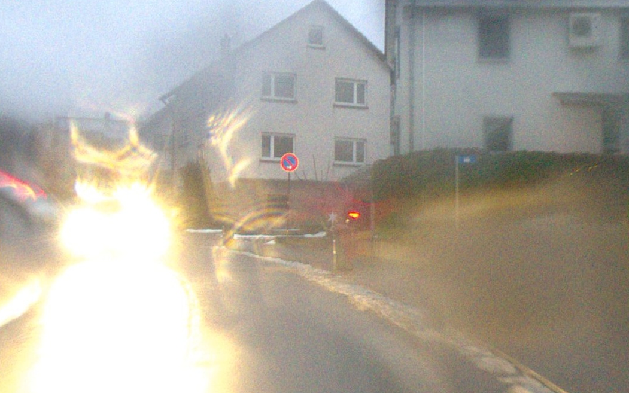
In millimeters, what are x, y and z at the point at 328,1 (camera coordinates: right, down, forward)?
(751, -9648, 50209)

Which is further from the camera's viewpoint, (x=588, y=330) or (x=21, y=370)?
(x=588, y=330)

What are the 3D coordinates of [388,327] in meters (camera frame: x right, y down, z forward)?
(0.93, 1.58, 12.20)

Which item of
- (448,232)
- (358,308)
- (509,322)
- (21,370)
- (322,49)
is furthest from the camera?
(322,49)

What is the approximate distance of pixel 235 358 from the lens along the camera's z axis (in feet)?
31.9

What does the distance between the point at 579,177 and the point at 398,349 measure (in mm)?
11642

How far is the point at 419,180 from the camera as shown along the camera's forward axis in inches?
861

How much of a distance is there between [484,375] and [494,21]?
18.8 m

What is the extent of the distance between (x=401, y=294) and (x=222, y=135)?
3575cm

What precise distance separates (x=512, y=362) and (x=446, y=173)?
11756 mm

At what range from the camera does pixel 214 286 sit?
18.1m

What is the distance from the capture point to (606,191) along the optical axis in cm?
2086

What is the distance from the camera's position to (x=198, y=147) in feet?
180

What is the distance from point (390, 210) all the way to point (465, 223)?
145 inches

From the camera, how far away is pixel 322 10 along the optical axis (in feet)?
165

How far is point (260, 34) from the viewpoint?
1949 inches

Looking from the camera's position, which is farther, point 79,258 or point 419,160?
point 79,258

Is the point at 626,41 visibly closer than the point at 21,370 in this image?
No

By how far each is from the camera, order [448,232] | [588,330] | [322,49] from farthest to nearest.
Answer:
[322,49] > [448,232] > [588,330]

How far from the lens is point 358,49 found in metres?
51.2

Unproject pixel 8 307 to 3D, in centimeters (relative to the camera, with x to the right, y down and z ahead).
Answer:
(-461, 159, 1472)

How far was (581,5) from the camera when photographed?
1021 inches

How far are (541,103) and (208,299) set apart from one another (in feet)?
45.8
